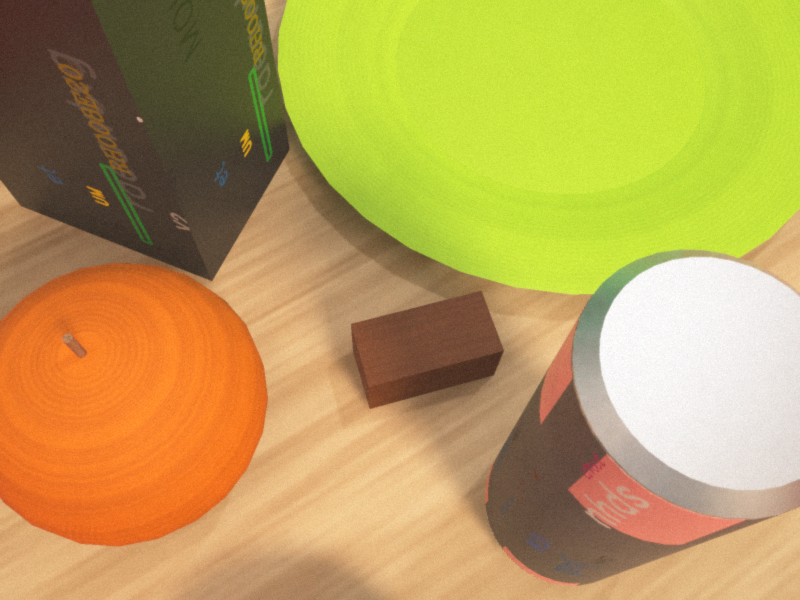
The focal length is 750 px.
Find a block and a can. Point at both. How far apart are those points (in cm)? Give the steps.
Block: pixel (426, 349), depth ≈ 25.4 cm
Can: pixel (655, 421), depth ≈ 13.2 cm
Gap across the image ≈ 3.6 cm
Depth gap = 25.4 − 13.2 = 12.2 cm
Distance = √(gap across the image² + depth gap²) = √(3.6² + 12.2²) = 12.7 cm
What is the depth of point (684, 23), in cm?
35.1
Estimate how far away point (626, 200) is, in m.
0.304
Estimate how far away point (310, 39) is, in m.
0.328
